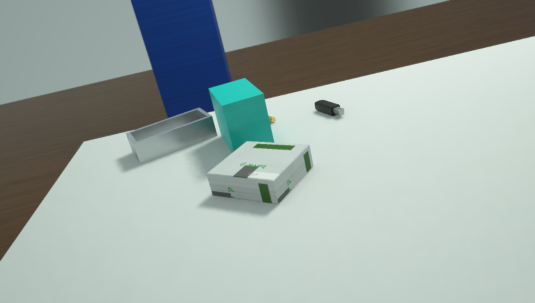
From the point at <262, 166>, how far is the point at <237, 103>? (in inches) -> 3.9 inches
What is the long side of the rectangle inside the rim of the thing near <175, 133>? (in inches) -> 3.6 inches
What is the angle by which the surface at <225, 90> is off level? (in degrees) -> 0°
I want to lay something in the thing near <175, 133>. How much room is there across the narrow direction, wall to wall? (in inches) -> 1.6 inches
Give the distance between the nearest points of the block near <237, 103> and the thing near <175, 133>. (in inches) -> 0.2 inches
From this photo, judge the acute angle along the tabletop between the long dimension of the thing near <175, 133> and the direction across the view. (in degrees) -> 27°
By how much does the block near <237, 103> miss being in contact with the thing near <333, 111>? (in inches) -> 3.1 inches
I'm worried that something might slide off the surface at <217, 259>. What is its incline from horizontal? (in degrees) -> 0°
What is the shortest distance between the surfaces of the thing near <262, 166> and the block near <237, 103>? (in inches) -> 0.7 inches
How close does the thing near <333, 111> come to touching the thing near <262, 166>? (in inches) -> 4.7 inches
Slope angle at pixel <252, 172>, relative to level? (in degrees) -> 0°
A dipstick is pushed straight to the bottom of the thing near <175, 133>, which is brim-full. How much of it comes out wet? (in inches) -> 0.9 inches
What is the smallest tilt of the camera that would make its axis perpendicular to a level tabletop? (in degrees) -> 66°
